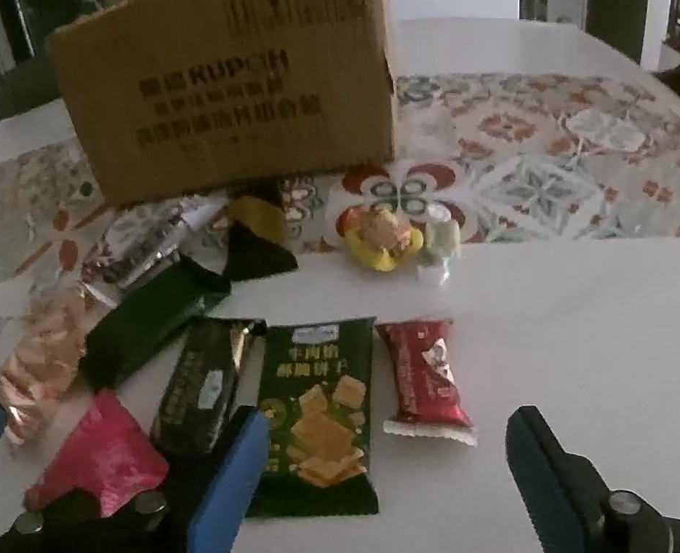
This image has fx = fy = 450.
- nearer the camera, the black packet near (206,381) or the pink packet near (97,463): the pink packet
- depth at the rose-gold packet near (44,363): 0.172 meters
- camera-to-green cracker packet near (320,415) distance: 0.164 meters
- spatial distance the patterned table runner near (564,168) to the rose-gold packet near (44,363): 0.333 meters
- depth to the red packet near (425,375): 0.162 meters
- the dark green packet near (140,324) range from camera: 0.215 meters
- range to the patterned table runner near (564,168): 0.280 meters
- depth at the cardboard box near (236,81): 0.257 meters
